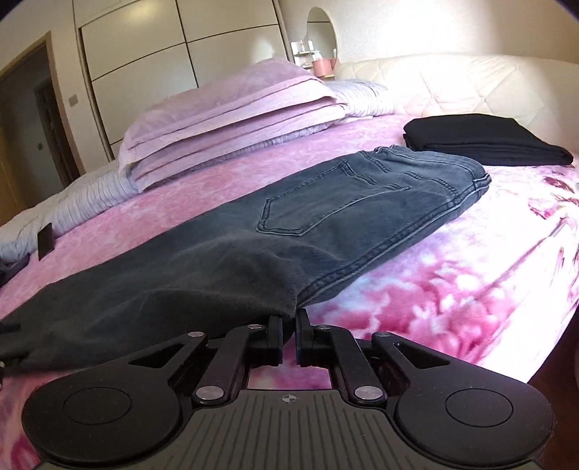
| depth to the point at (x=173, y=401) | 4.9cm. |
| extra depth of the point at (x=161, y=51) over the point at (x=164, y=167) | 72.4cm. |
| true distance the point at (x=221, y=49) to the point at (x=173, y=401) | 230.4cm. |
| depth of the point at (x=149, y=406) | 4.6cm. |
